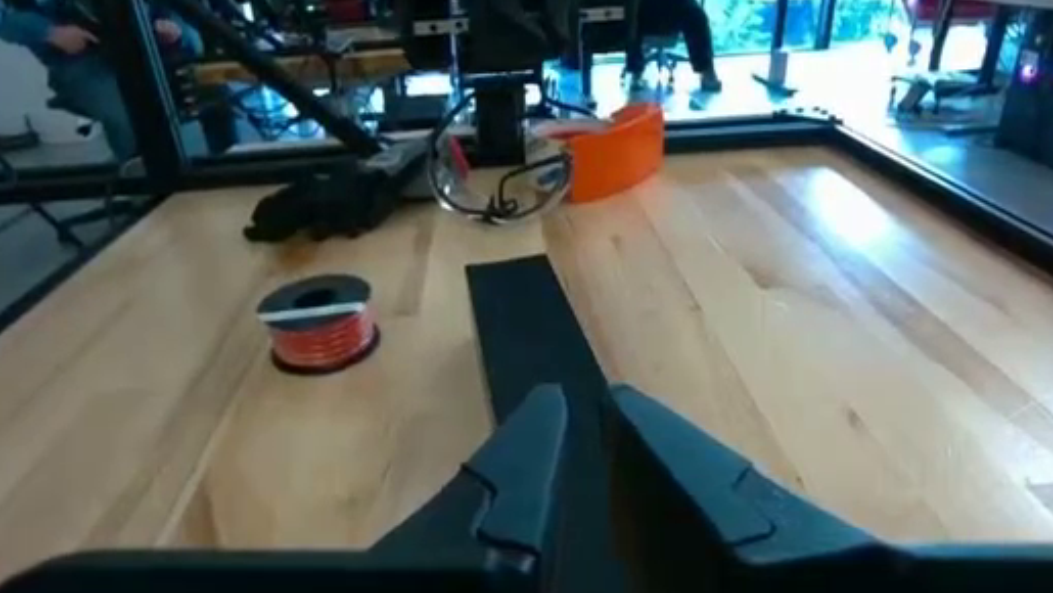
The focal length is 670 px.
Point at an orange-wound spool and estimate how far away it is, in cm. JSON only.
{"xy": [315, 324], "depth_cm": 38.7}
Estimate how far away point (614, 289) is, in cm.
48.1
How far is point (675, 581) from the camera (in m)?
0.072
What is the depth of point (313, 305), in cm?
39.9
